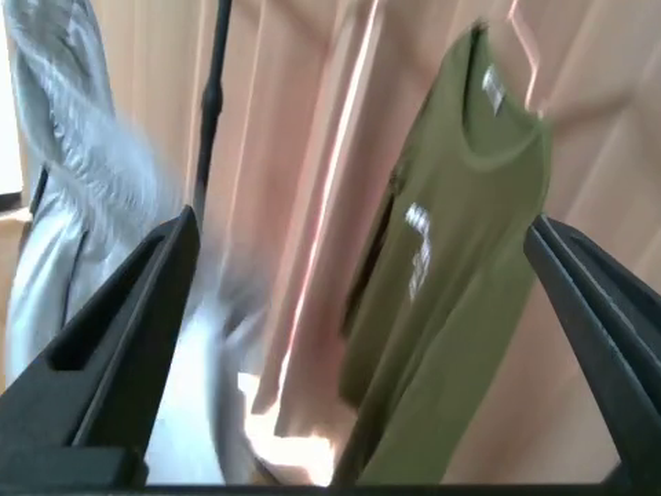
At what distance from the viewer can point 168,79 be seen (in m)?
0.832

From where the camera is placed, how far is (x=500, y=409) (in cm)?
74.0

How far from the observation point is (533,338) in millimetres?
669

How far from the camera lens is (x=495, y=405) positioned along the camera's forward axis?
74.3 cm

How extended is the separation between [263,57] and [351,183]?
24.2 centimetres

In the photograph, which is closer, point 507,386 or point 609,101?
point 609,101

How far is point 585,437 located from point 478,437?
172 millimetres

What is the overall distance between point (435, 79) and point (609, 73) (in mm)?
204

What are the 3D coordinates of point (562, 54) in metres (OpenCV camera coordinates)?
(0.278, -0.232, 0.530)

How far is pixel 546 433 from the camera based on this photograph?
0.715 metres

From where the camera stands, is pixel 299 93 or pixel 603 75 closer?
pixel 603 75

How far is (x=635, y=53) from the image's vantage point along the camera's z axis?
499 millimetres

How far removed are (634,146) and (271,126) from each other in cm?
51.5

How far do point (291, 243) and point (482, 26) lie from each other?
1.538ft

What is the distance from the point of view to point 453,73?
56.9cm

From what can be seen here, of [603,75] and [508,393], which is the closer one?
[603,75]

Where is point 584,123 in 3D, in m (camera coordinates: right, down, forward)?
(0.314, -0.154, 0.546)

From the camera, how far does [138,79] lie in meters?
0.875

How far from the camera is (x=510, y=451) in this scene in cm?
76.4

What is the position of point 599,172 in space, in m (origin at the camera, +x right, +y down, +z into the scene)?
(0.339, -0.094, 0.557)

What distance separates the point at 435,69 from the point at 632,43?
226 millimetres
